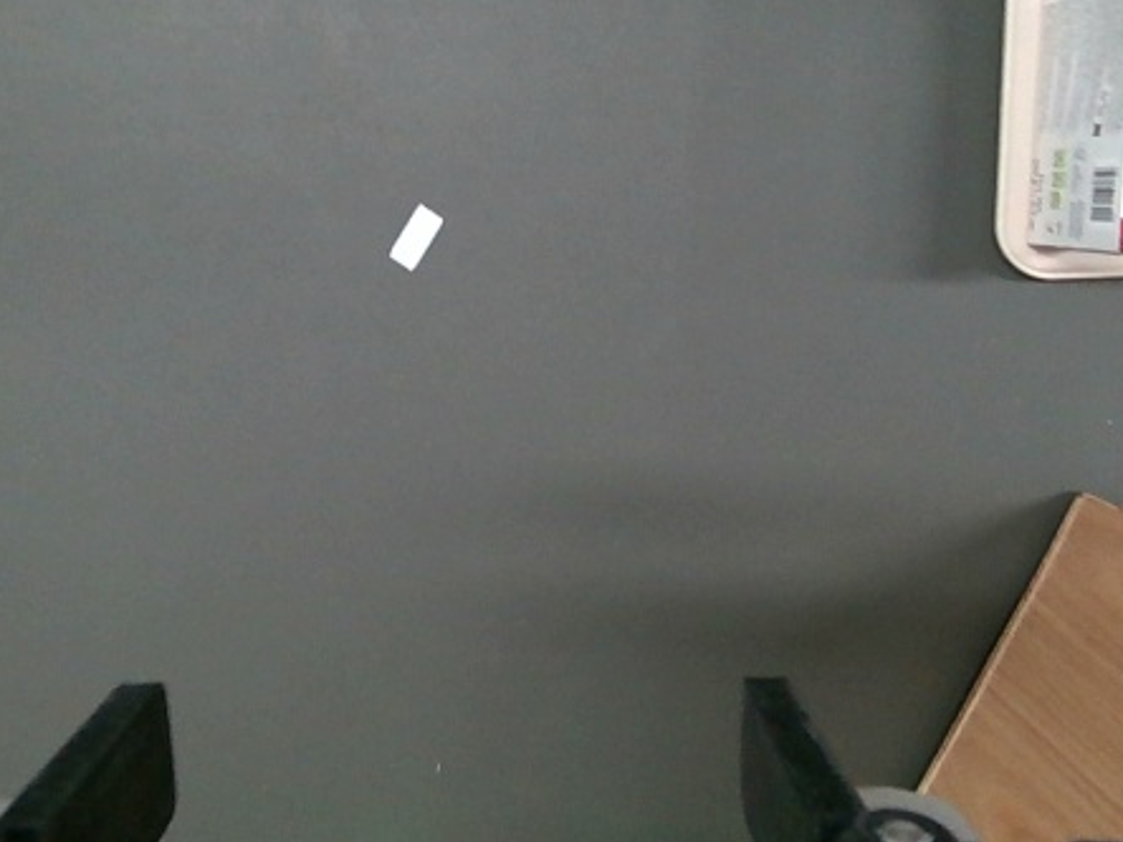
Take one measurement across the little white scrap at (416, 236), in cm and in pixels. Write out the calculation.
Physical size ≈ 3.8 cm
Edge pixels: (400, 263), (433, 210)
Apparent size = √((433 − 400)² + (263 − 210)²) = 62 px
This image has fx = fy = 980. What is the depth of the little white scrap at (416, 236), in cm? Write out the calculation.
Distance = focal length × physical size / apparent size = 980 × 3.8 / 62 = 60.1 cm
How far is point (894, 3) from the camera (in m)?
0.571
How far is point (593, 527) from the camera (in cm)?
62.5
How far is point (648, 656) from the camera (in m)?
0.640
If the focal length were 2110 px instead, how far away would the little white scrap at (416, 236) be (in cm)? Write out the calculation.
Distance = focal length × physical size / apparent size = 2110 × 3.8 / 62 = 129.3 cm
